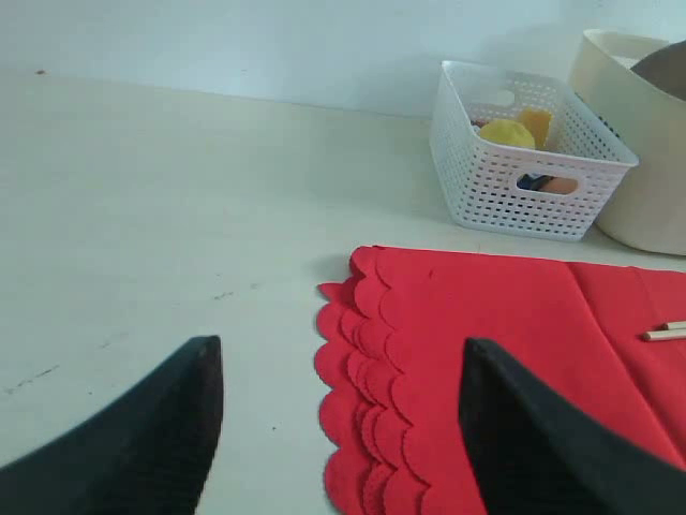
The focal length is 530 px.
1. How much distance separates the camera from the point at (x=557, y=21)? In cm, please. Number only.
62.3
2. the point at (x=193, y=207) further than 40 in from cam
no
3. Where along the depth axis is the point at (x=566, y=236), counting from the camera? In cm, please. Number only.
49.7
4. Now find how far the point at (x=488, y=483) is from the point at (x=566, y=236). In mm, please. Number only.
437
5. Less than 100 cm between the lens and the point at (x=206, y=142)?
yes
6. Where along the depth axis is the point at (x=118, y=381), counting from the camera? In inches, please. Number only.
11.9
